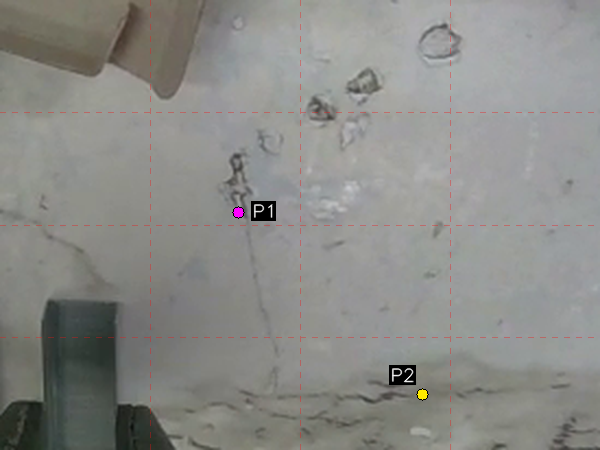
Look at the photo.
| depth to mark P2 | 17cm |
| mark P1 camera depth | 15cm |
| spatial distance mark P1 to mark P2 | 5cm |
